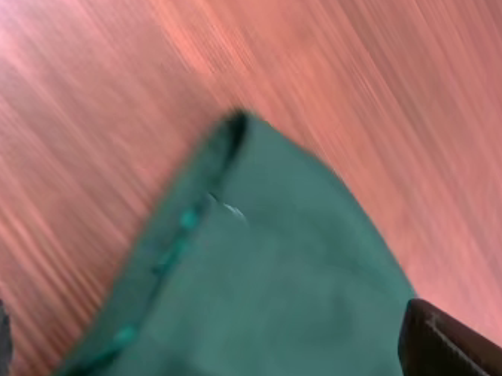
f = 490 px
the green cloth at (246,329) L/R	Right
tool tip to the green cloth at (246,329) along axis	6.1 in
